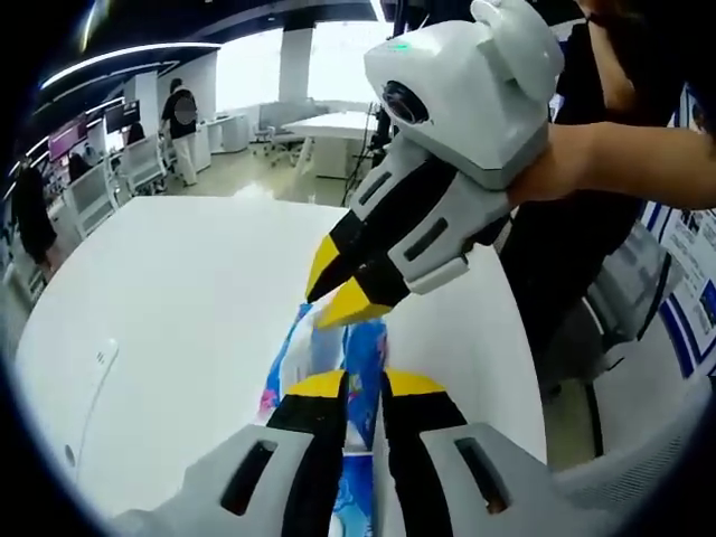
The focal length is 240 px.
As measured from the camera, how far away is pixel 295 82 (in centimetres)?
330.3

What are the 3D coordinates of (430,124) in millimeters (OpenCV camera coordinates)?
(26, -57, 81)

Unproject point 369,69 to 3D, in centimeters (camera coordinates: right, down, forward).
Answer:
(0.1, -8.5, 7.6)

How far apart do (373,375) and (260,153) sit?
4.329m

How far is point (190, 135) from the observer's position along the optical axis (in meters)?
2.189

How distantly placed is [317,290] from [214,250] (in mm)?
305

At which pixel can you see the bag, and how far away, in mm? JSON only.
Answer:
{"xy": [360, 356], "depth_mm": 187}

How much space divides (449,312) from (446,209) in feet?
0.747

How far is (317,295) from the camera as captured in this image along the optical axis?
0.539ft

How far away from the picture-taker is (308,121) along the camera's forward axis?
178.7cm

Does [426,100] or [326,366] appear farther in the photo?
[326,366]

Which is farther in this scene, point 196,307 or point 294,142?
point 294,142

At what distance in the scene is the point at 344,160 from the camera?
2397mm

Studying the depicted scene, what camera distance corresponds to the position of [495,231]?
0.370 feet

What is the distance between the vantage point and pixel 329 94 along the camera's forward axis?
11.384ft

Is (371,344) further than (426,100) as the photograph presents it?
Yes

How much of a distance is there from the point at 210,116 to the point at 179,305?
5.329 m

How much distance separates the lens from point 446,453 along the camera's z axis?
48 mm
